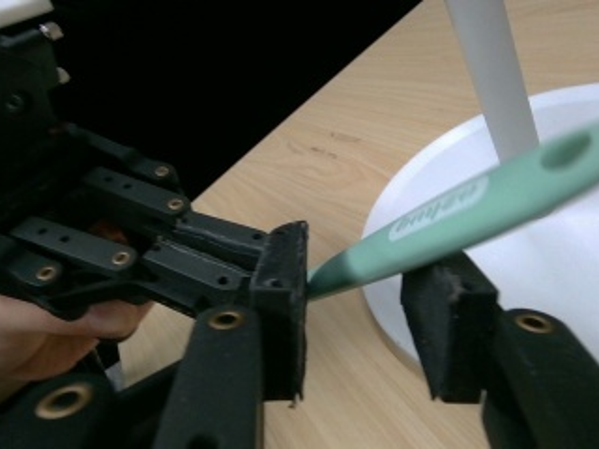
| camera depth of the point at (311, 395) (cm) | 22.2 |
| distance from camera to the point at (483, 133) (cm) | 27.4 |
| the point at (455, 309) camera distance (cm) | 6.7 |
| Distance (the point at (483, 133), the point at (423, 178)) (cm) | 5.1 |
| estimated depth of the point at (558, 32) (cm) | 32.7 |
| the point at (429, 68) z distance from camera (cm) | 40.7 |
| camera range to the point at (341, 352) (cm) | 23.0 |
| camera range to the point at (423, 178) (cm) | 27.8 |
